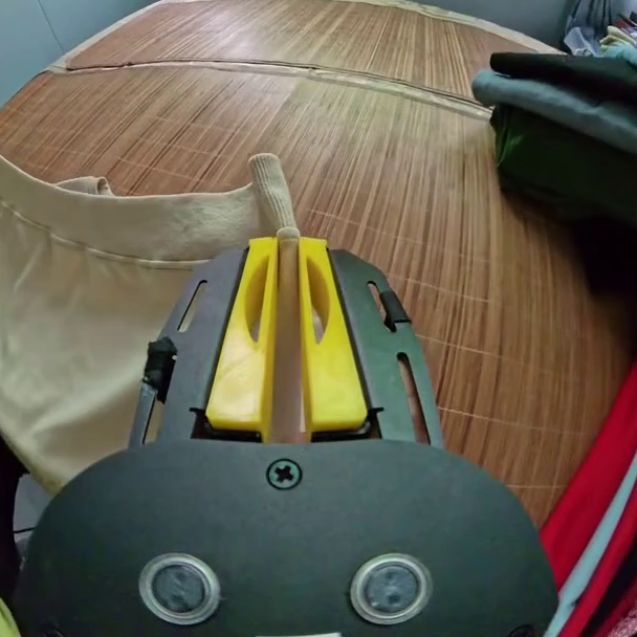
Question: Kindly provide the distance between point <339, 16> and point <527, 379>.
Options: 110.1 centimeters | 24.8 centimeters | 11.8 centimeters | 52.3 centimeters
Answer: 110.1 centimeters

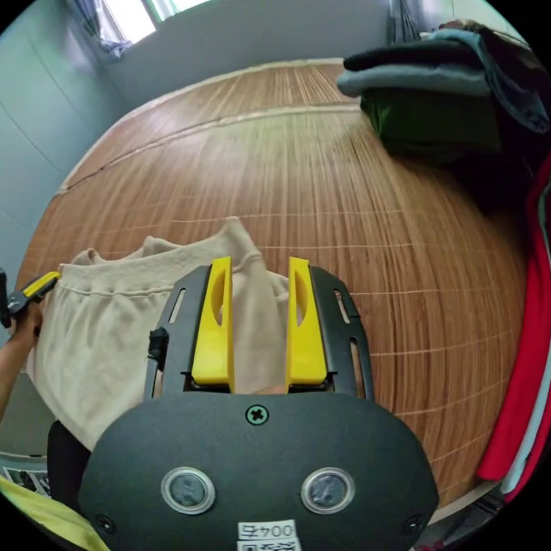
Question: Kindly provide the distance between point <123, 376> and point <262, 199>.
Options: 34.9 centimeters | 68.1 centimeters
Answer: 34.9 centimeters

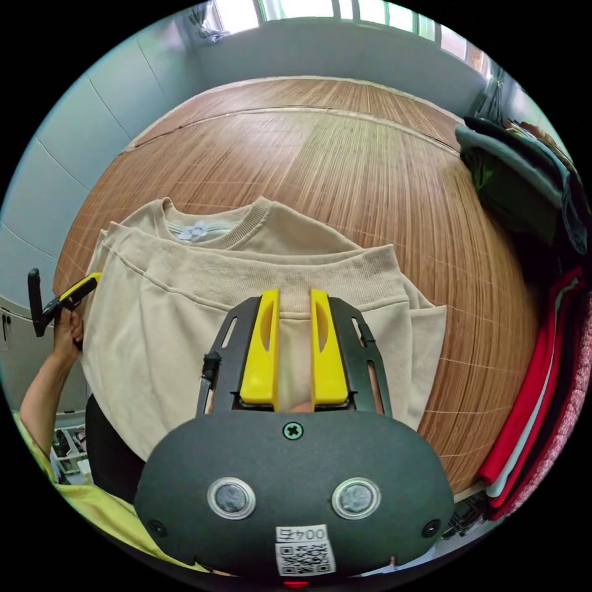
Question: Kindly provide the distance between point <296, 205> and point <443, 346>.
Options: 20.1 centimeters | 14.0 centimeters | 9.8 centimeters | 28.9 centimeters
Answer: 28.9 centimeters

